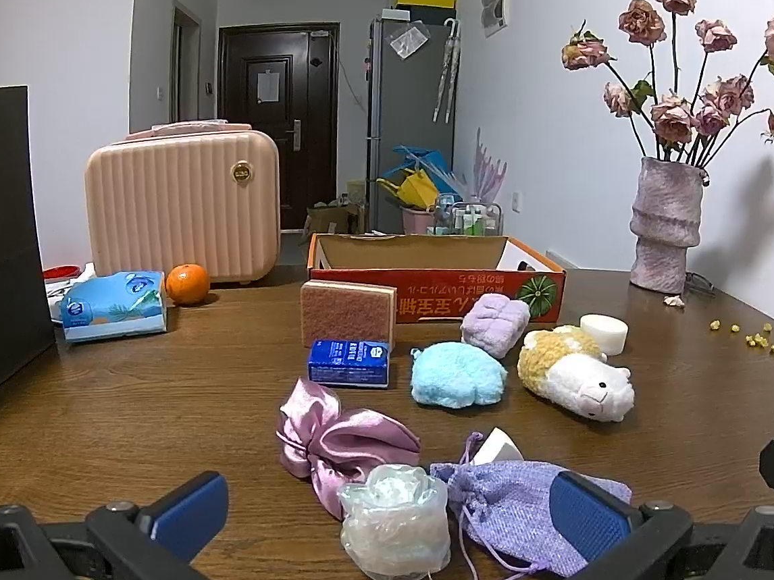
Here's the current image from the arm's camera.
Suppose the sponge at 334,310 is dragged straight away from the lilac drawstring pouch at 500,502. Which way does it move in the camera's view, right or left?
left

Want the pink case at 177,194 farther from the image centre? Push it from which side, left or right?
right

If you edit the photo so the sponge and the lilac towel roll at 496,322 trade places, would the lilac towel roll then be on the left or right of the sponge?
left

